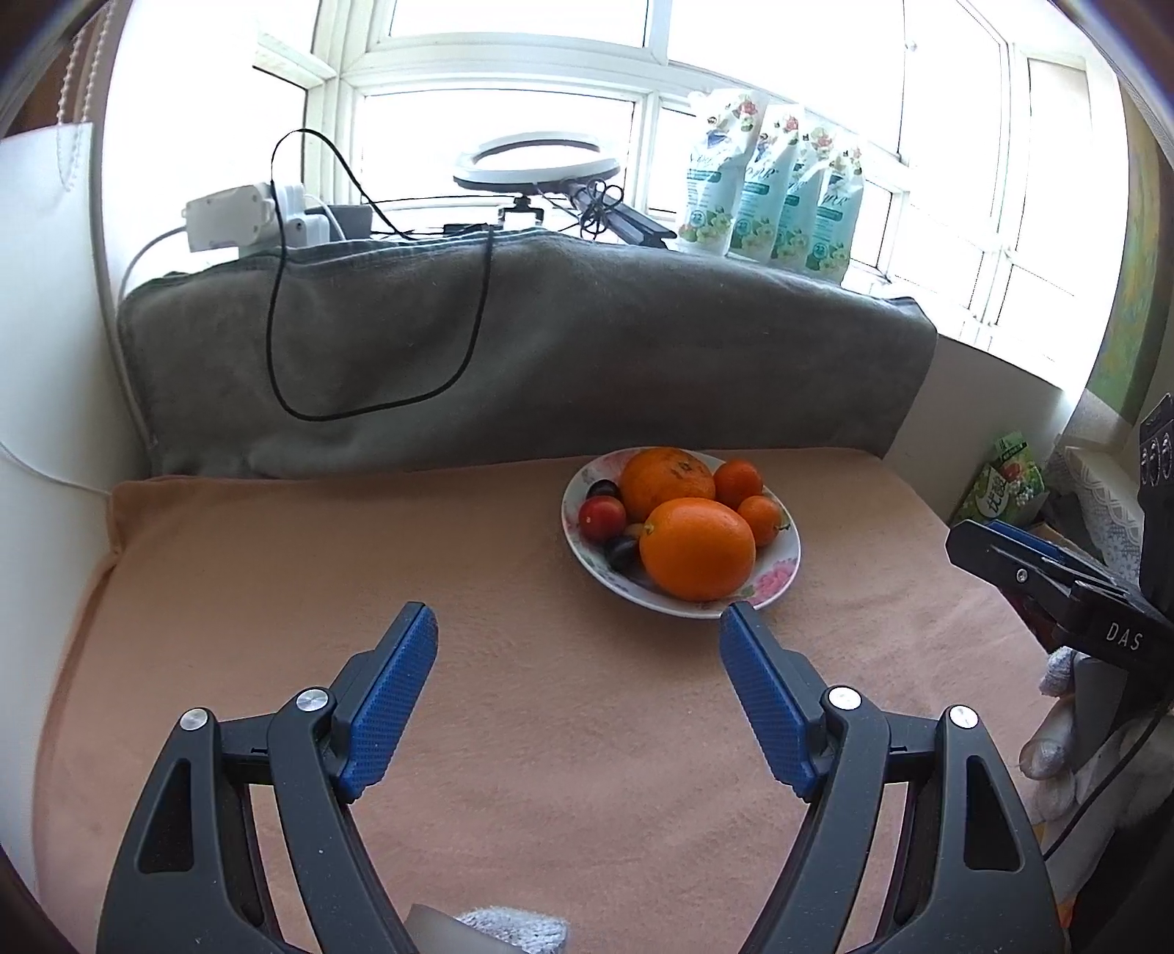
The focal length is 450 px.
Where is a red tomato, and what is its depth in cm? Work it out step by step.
Position in the image: (602, 518)
Opposite edges: (602, 495), (602, 544)
Apparent span = 544 - 495 = 49 px
Real span ≈ 3.2 cm
Distance from the camera = focal length × real span / apparent span = 450 × 3.2 / 49 = 29.4 cm
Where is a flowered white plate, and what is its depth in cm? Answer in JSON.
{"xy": [784, 569], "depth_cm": 29.0}
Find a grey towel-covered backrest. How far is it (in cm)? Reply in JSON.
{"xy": [529, 346], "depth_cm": 31.0}
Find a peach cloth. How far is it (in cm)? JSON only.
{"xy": [367, 602], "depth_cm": 26.7}
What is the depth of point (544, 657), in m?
0.25
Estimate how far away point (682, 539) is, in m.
0.26
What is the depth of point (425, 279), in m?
0.27
